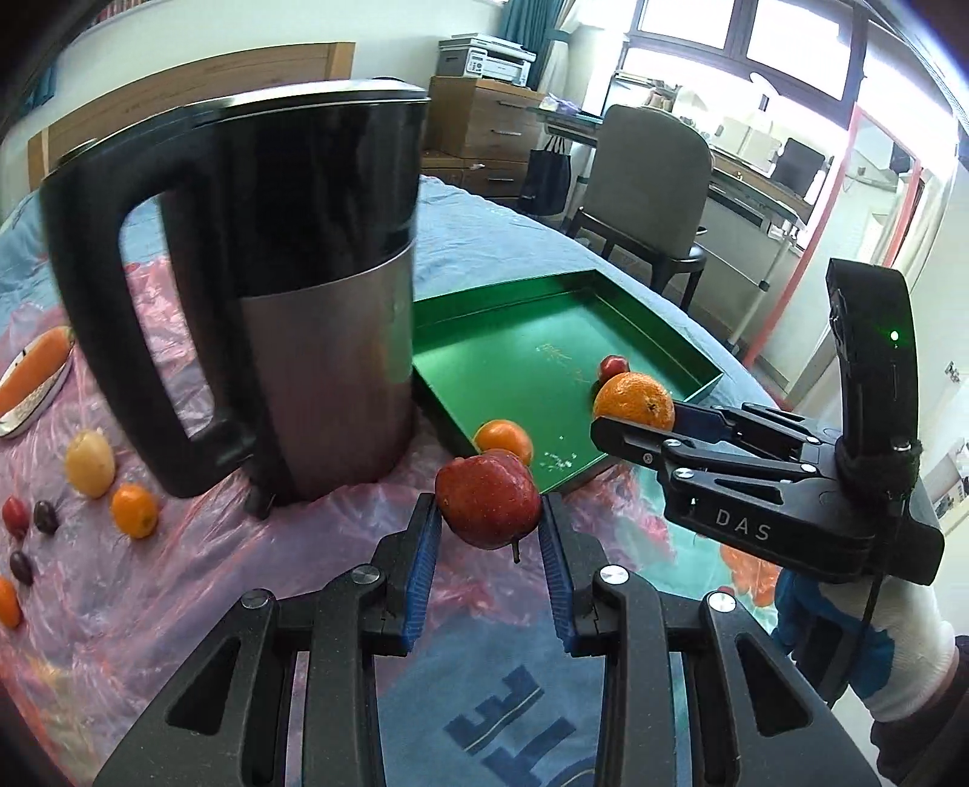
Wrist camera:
To fit around the red apple at (x=489, y=501), the fingers should spread 3 cm.
The image puts the green tray at a depth of 36 cm.
The red apple at (x=489, y=501) and the green tray at (x=516, y=351) sit about 27 cm from each other.
